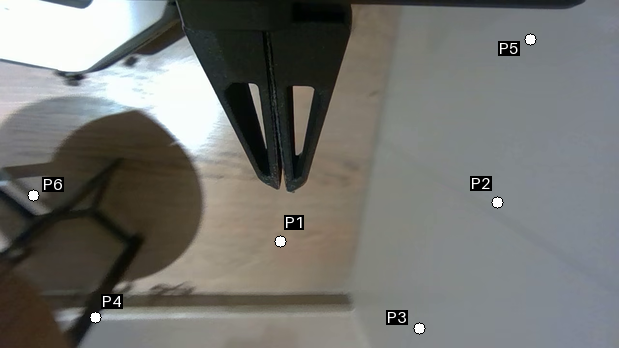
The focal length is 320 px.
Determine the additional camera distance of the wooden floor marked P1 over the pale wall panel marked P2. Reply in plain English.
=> Close to 47.5 cm.
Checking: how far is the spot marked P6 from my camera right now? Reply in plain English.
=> It's roughly 75.1 cm from the lens.
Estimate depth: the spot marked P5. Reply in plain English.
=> Around 40.0 cm.
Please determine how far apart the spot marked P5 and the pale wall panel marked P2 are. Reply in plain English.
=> Around 21.7 cm, point to point.
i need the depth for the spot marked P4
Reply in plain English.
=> I'd say 57.2 cm.
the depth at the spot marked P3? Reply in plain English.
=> About 59.1 cm.
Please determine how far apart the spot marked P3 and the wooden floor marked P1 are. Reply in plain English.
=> Close to 43.8 cm.
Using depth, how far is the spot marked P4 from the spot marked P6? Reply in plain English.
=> Just about 38.8 cm.
